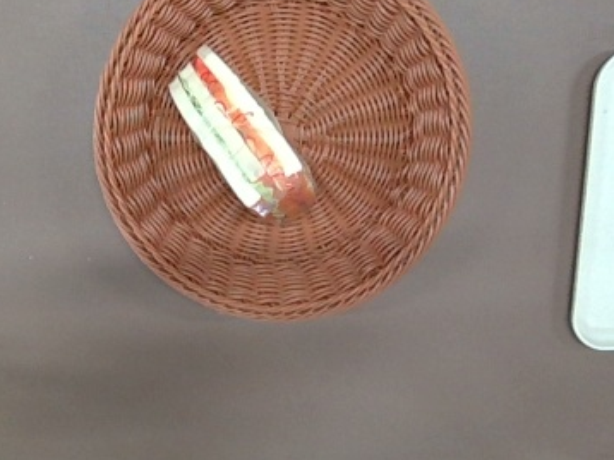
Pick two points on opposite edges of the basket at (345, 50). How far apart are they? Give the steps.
Real span ≈ 28.7 cm
Edges: (117, 44), (448, 210)
Span in the image = √((448 − 117)² + (210 − 44)²) = 370 px
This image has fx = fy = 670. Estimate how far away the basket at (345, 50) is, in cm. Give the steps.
Depth = focal length × real span ÷ span in the image = 670 × 28.7 ÷ 370 = 52.0 cm
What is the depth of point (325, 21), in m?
0.533
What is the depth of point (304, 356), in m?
0.623
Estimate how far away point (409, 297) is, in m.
0.608
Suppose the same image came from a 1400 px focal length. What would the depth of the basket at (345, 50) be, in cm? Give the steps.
Depth = focal length × real span ÷ span in the image = 1400 × 28.7 ÷ 370 = 108.6 cm
